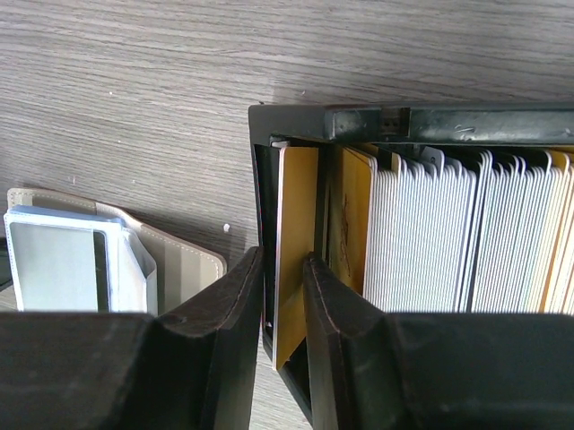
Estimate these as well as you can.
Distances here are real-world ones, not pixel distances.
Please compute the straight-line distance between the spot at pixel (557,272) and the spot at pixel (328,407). Around 8.9 cm.
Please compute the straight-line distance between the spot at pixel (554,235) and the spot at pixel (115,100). Around 20.6 cm.
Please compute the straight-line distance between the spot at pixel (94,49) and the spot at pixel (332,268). Around 16.7 cm.
